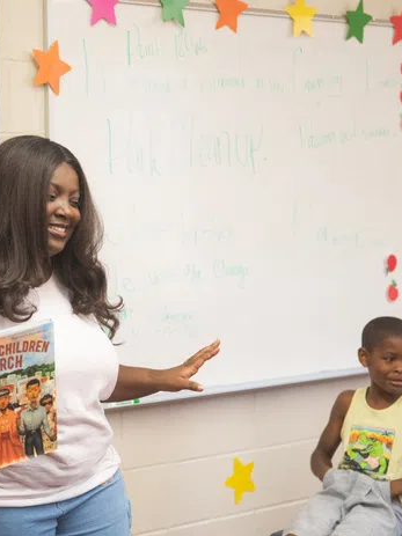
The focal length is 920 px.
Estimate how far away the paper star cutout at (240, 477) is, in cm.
284.4
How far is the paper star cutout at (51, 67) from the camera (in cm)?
237.7
